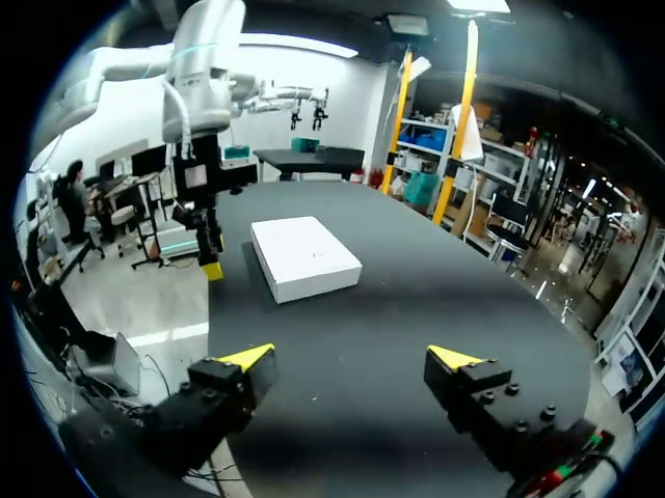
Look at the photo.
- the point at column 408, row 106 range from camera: 304.4 centimetres
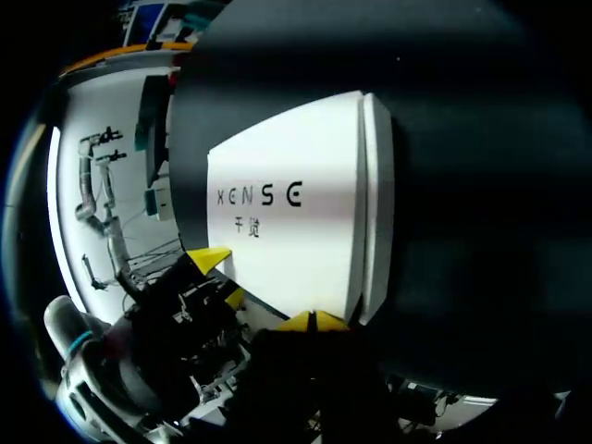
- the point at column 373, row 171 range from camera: 9.2 centimetres
